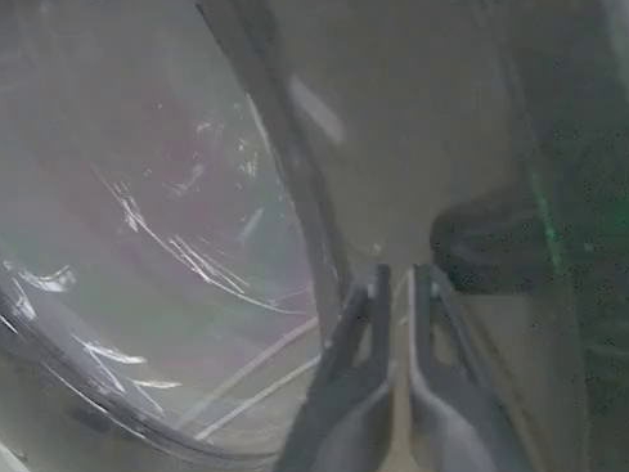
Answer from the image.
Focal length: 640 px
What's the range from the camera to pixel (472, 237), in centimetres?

Around 9.9 cm

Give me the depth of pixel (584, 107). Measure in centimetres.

Around 7.8 cm

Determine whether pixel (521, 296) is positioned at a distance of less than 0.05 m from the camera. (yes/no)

No

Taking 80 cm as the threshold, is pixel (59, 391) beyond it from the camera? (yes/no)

No

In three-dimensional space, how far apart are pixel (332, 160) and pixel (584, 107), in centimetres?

Around 4.9 cm

